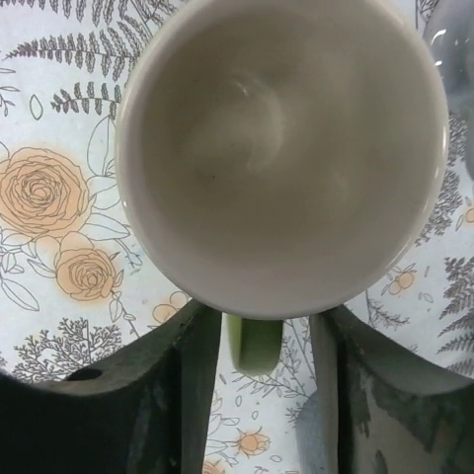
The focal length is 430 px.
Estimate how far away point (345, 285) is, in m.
0.110
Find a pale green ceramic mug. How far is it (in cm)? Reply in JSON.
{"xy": [284, 120], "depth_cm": 14.4}
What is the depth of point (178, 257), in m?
0.100
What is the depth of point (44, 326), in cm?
20.1
